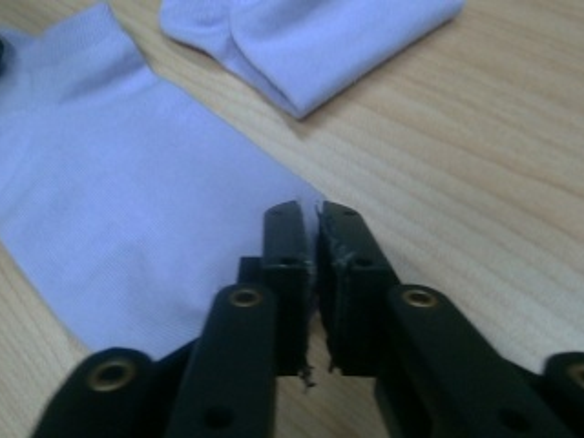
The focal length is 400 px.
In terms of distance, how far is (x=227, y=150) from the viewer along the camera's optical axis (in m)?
0.139

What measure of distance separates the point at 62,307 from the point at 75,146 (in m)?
0.058

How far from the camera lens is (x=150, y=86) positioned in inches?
5.89

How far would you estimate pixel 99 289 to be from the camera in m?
0.118

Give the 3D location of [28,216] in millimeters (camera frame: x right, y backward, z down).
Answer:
(-92, -132, -1)

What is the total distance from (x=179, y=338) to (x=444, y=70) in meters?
0.134

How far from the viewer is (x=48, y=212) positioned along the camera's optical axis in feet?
0.432

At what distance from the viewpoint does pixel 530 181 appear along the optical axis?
0.133 metres

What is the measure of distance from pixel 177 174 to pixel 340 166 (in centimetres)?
5.6

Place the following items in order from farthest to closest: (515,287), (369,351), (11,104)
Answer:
(11,104) > (515,287) > (369,351)

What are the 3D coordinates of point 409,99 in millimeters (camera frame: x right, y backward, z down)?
(43, -149, -44)

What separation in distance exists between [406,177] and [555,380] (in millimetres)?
88

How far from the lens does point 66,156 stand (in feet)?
0.457

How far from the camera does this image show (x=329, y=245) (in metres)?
0.088

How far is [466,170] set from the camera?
136 mm

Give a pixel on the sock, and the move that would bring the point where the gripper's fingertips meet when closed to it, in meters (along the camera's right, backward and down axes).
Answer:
(110, 183), offset (-0.066, -0.022, -0.021)

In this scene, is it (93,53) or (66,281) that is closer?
(66,281)

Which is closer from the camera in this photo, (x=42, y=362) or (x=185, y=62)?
(x=42, y=362)
